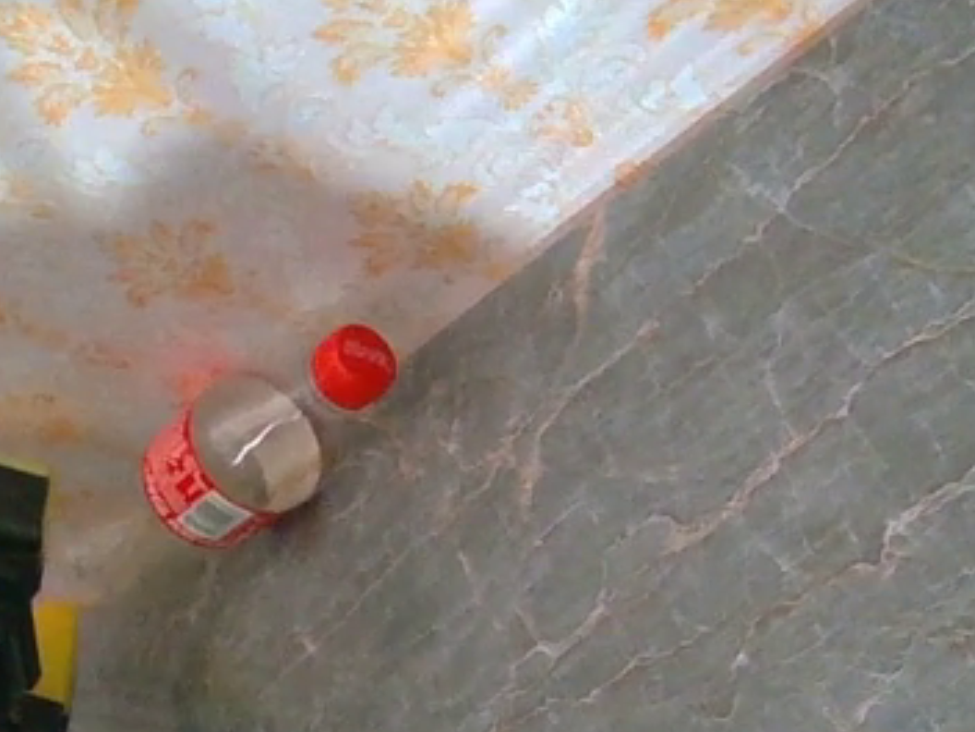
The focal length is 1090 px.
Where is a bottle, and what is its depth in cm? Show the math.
Position in the image: (236, 461)
Endpoints: (219, 377), (321, 479)
Size in the image = √((321 − 219)² + (479 − 377)²) = 144 px
True size ≈ 6.0 cm
Depth = focal length × true size / size in the image = 1090 × 6.0 / 144 = 45.4 cm
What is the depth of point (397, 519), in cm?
41.9
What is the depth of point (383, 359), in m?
0.41
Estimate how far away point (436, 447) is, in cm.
41.2
